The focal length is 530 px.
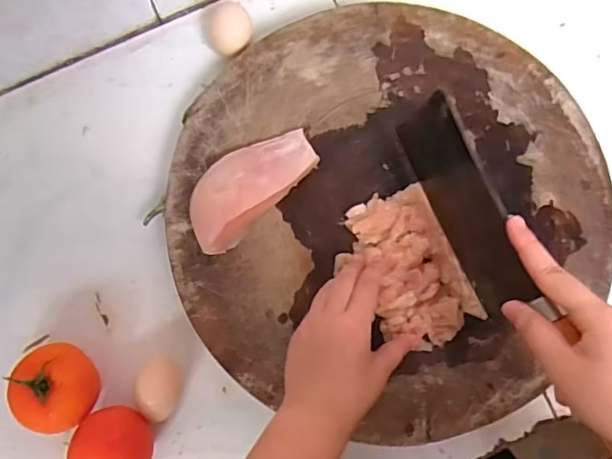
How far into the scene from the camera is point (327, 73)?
494mm

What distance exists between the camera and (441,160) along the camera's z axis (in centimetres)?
40.9

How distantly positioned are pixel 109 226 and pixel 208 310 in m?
0.140

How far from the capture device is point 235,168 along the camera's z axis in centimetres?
45.5

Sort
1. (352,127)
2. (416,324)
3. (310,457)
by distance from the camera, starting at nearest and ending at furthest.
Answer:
(310,457) < (416,324) < (352,127)

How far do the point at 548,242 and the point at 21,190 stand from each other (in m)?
0.498

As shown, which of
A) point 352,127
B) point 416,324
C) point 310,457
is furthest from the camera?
point 352,127

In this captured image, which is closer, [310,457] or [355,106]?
[310,457]

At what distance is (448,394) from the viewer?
0.449 m

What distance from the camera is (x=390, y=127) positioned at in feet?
1.596

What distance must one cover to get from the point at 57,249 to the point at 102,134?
12.2 centimetres

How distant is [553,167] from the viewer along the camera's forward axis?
48.5cm

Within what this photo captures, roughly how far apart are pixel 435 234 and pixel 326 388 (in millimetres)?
169

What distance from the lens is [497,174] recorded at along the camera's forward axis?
481 millimetres

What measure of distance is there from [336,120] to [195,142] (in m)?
0.131

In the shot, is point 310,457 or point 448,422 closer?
point 310,457

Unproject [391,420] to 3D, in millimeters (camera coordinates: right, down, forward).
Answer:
(71, 159, 445)

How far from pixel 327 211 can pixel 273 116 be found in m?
0.101

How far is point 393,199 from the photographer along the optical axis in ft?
1.537

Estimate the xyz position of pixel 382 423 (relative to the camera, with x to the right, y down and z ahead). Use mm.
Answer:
(64, 162, 444)

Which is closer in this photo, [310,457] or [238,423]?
[310,457]

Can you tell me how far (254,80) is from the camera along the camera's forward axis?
1.603 feet

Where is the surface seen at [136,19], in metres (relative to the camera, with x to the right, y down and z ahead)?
(-0.167, -0.208, 0.513)
